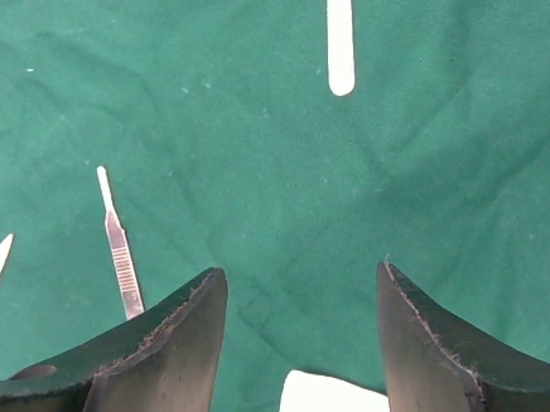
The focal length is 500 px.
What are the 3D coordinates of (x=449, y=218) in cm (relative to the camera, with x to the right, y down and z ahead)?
(7.8, 0.6, 21.7)

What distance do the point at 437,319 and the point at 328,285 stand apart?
5.47 inches

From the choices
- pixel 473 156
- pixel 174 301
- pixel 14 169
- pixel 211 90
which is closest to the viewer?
pixel 174 301

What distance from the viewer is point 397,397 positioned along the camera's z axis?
0.106 meters

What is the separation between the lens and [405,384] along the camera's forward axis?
9.7 cm

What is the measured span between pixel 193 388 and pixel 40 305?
7.88 inches

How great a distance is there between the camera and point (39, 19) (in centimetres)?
26.0

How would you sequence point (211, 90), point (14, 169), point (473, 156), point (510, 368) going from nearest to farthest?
point (510, 368) < point (473, 156) < point (211, 90) < point (14, 169)

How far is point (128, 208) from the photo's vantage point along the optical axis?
0.847 ft

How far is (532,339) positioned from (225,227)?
151 mm

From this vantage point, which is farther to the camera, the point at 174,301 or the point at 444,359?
the point at 174,301

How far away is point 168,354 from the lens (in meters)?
0.092

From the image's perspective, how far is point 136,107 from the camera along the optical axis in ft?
0.825

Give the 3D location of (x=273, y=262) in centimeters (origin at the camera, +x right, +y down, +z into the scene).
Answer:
(-0.1, 2.7, 24.1)

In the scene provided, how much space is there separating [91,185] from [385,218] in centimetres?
14.9

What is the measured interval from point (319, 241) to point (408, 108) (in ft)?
0.238

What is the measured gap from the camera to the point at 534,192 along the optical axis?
8.14 inches

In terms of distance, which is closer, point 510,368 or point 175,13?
point 510,368

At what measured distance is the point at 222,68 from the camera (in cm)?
23.8

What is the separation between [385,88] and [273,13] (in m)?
0.062

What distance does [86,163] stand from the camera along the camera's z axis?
10.29 inches

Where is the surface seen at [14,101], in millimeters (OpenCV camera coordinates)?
(-134, -54, 268)

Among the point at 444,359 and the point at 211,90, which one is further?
the point at 211,90
